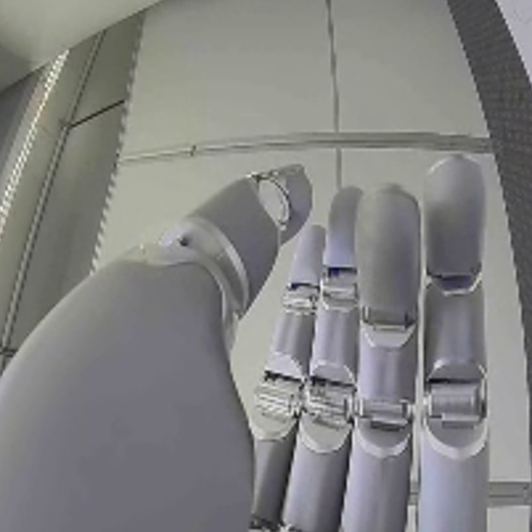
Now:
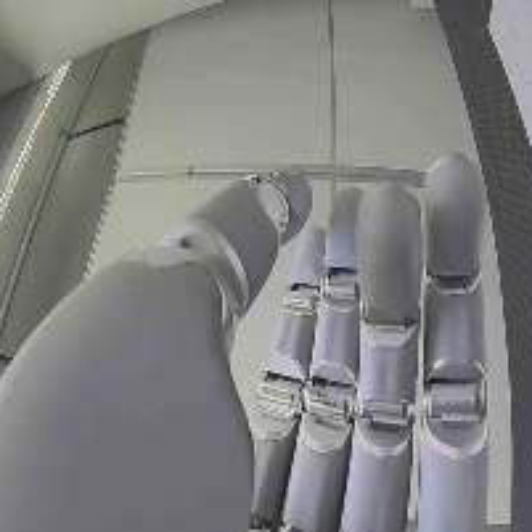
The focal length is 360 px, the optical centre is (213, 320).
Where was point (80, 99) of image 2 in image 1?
[80, 86]
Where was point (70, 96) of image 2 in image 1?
[69, 85]
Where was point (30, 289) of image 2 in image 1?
[39, 279]
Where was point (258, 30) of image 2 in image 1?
[254, 3]
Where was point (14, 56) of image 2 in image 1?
[11, 50]
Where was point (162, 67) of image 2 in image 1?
[160, 48]
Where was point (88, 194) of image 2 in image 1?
[93, 180]
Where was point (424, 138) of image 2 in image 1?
[427, 102]
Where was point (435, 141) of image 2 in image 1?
[437, 101]
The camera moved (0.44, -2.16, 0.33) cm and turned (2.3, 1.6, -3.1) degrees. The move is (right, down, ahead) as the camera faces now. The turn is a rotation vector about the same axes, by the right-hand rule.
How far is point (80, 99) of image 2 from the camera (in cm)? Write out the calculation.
Match in image 1: (80, 86)
Lens distortion: too large to triangulate
Depth by eye ≈ 205.3 cm
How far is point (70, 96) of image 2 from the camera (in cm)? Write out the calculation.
Match in image 1: (69, 85)
Lens distortion: too large to triangulate
Depth by eye ≈ 199.1 cm
